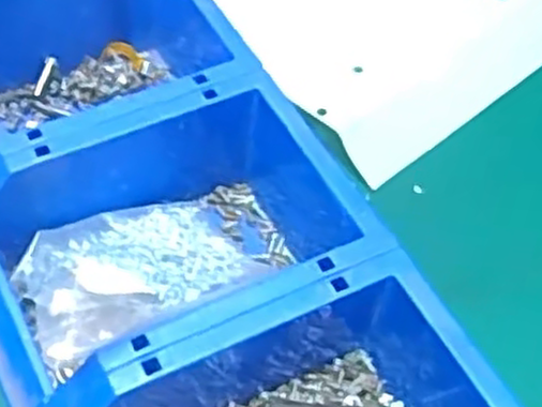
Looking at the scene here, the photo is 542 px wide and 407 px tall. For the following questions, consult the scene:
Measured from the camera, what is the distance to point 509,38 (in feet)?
1.812

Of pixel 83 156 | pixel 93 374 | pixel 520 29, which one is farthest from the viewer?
pixel 520 29

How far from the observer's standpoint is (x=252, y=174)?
0.465 meters

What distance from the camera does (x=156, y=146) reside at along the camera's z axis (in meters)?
0.455

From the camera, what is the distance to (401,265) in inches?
13.95

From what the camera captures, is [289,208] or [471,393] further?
[289,208]

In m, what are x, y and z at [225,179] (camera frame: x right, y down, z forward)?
(-0.026, -0.014, 0.466)

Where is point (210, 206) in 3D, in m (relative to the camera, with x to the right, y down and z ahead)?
(-0.034, 0.002, 0.455)

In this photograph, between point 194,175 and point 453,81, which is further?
point 453,81

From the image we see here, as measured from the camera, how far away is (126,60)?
0.514 meters

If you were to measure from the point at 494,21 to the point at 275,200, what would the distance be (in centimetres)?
20.2

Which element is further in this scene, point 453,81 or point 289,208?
point 453,81

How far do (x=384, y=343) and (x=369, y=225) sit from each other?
70 mm

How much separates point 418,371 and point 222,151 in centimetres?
16.1

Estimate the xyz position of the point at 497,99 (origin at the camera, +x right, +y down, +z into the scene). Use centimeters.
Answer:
(14.3, -6.5, 53.8)

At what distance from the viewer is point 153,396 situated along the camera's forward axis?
38.5 centimetres

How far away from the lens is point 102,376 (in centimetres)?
31.4

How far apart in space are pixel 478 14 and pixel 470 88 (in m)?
0.061

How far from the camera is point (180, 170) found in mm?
461

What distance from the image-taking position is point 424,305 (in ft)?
1.140

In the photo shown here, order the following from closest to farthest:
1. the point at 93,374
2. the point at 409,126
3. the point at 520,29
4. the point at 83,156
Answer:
the point at 93,374, the point at 83,156, the point at 409,126, the point at 520,29

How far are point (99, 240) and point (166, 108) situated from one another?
0.075 m

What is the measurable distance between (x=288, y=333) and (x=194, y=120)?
13.3 cm
